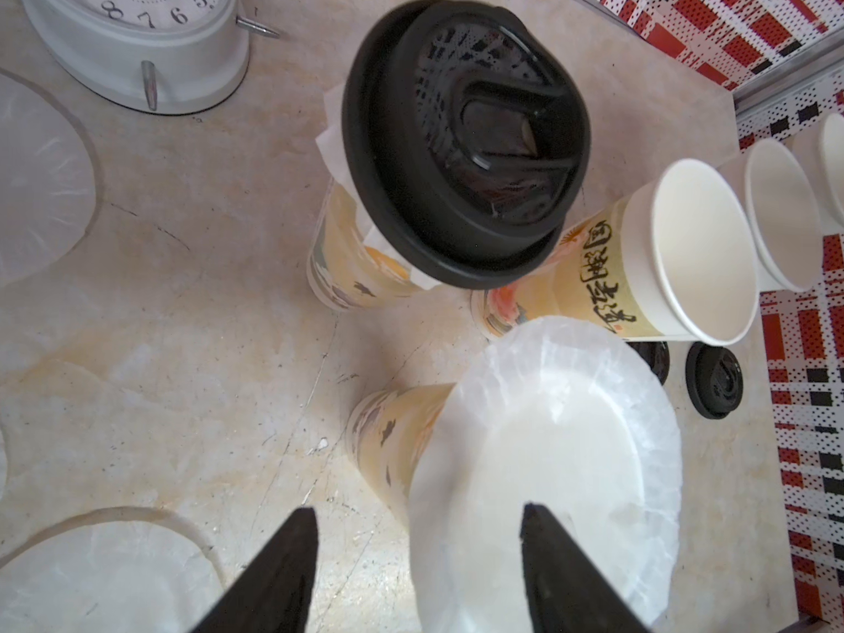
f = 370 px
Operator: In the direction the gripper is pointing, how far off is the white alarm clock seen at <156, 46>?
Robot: roughly 17.8 centimeters
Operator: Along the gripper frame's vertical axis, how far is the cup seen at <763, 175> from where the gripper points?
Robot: up 5.6 centimeters
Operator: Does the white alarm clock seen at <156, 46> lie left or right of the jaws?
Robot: left
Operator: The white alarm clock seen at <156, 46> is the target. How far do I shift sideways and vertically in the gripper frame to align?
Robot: left 14.1 centimeters, up 11.8 centimeters
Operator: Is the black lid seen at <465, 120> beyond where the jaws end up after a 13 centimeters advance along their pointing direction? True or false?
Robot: false
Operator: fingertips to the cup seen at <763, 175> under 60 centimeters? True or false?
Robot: true
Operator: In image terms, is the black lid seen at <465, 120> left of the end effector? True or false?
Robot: false
